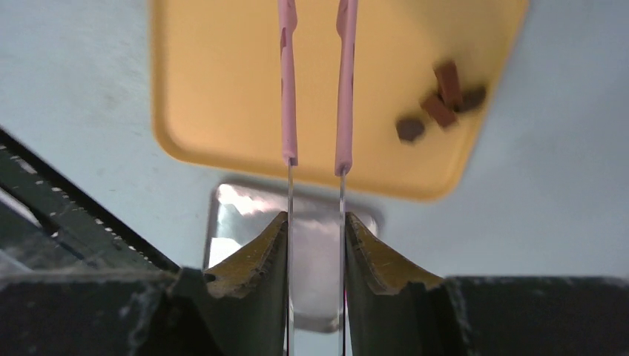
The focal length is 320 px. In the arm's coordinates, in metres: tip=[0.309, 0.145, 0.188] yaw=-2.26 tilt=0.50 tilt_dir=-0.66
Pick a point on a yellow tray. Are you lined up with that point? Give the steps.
Yellow tray: at (215, 44)
Spot straight below the gripper: (320, 128)
Offset right in the picture ≈ -0.094 m
Offset up in the picture ≈ 0.079 m
Picture right, in the arm's axes = (cos(yaw), sin(yaw)) = (cos(-2.26), sin(-2.26)) = (-0.636, -0.772)
Picture up, in the arm's axes = (-sin(yaw), cos(yaw)) = (0.772, -0.636)
Move = offset right × picture right + offset up × picture up = -0.094 × (-0.636, -0.772) + 0.079 × (0.772, -0.636) = (0.121, 0.022) m
Goal = tip + move = (0.309, 0.145) + (0.121, 0.022) = (0.430, 0.167) m
Length of the move = √(0.121² + 0.022²) = 0.123 m
Lined up (within 0.02 m)? 0.123 ≥ 0.02, so no
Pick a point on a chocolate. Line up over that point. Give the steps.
Chocolate: at (409, 125)
Spot straight below the gripper: (320, 128)
Offset right in the picture ≈ 0.084 m
Offset up in the picture ≈ 0.005 m
Picture right, in the arm's axes = (cos(yaw), sin(yaw)) = (cos(-2.26), sin(-2.26)) = (-0.636, -0.772)
Picture up, in the arm's axes = (-sin(yaw), cos(yaw)) = (0.772, -0.636)
Move = offset right × picture right + offset up × picture up = 0.084 × (-0.636, -0.772) + 0.005 × (0.772, -0.636) = (-0.050, -0.068) m
Goal = tip + move = (0.309, 0.145) + (-0.050, -0.068) = (0.259, 0.077) m
Length of the move = √((-0.050)² + (-0.068)²) = 0.084 m
Lined up to begin with (within 0.02 m)? 0.084 ≥ 0.02, so no
